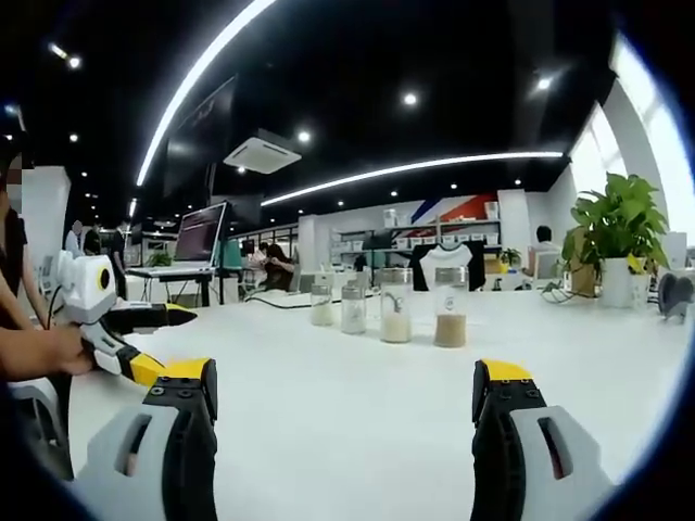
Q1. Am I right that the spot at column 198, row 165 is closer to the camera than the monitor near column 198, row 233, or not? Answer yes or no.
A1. Yes.

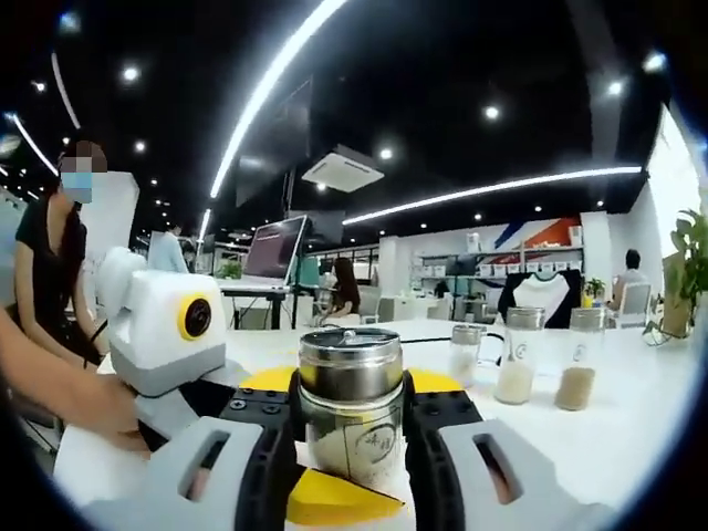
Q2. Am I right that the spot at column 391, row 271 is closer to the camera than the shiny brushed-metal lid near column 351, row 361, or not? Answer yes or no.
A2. No.

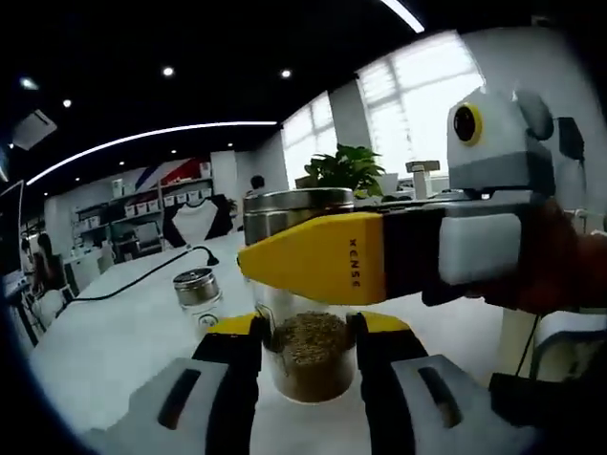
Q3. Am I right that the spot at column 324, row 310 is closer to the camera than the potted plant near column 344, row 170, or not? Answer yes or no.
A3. Yes.

